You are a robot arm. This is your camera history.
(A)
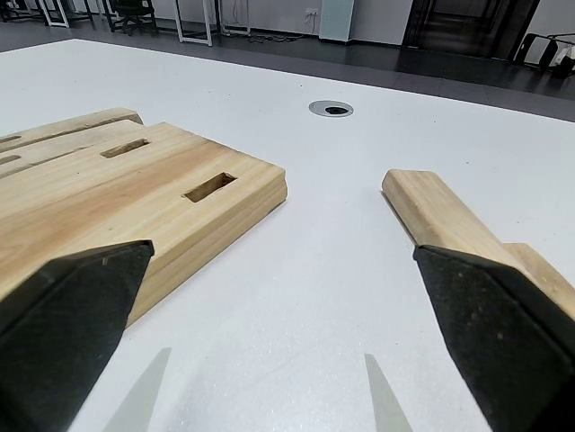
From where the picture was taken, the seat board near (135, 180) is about 7.2 inches away.
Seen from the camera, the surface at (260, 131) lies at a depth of 12.0 inches.
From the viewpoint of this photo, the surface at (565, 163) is 10.8 inches away.
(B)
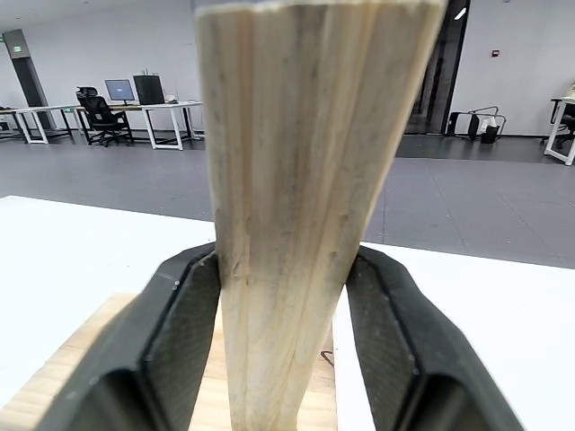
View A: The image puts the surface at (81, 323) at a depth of 2.6 inches.
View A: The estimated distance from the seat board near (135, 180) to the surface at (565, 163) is 15.7 inches.
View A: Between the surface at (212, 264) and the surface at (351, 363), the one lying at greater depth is the surface at (212, 264).
